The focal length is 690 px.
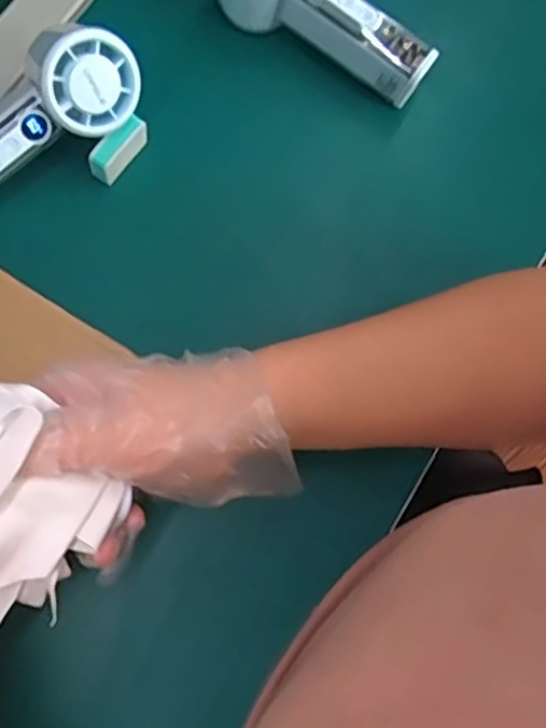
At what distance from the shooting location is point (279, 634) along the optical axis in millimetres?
404

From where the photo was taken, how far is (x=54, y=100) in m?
0.37

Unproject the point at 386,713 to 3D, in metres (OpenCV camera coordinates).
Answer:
(0.038, 0.122, 0.247)

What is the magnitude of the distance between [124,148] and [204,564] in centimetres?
25.5

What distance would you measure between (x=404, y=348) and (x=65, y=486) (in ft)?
0.56

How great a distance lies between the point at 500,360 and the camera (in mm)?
342

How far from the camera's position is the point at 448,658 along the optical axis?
0.810 feet

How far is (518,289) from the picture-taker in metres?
0.36

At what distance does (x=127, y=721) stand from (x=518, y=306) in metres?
0.30

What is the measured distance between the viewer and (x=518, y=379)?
345 millimetres

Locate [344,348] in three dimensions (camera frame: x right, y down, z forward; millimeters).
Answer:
(32, -8, 337)

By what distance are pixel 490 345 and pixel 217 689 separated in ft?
0.79

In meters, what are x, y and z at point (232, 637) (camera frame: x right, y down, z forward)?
(-0.026, 0.158, 0.399)

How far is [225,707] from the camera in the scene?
1.274 feet

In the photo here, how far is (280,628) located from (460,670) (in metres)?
0.18

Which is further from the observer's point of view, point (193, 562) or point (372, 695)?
point (193, 562)

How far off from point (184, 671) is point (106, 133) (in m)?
0.32

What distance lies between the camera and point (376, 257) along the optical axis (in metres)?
0.79

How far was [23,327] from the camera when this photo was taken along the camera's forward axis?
387 millimetres
